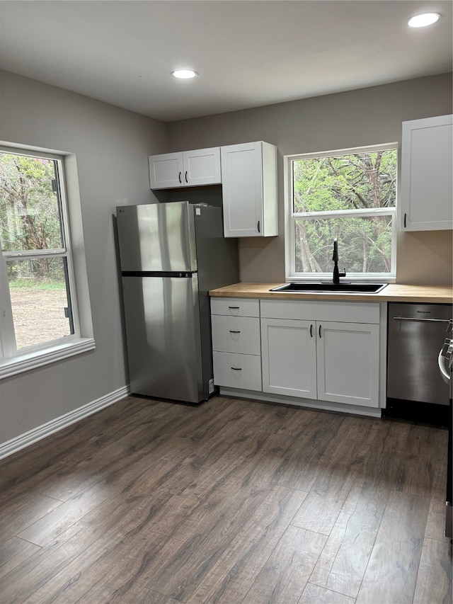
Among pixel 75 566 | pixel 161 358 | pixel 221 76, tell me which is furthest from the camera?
pixel 161 358

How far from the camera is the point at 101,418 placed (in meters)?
3.45

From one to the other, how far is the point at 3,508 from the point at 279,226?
2.88 meters

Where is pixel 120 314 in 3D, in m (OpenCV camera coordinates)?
(-0.90, 0.10, 3.84)

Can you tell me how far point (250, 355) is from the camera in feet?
11.8

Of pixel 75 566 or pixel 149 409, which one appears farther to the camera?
pixel 149 409

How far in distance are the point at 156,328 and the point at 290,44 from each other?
2.22m

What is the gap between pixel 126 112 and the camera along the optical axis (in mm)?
3795

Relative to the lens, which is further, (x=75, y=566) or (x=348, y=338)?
(x=348, y=338)

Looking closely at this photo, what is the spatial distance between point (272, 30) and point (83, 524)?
2658 mm

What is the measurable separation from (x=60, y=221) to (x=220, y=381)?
1.78m

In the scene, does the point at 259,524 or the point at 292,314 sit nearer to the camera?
the point at 259,524

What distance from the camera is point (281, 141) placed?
386 cm

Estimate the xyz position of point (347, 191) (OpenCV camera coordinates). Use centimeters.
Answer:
(100, -91, 374)

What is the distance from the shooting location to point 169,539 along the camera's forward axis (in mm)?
2039

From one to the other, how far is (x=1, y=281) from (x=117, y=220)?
3.52ft

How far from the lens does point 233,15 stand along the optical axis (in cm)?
218

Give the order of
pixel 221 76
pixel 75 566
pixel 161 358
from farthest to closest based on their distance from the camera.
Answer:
pixel 161 358
pixel 221 76
pixel 75 566

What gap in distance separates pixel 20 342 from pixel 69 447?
79cm

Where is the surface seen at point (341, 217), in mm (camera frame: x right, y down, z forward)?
(959, -708, 3781)

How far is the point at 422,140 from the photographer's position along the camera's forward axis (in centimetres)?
307

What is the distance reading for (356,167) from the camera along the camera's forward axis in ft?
12.1

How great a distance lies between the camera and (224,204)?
12.5 feet
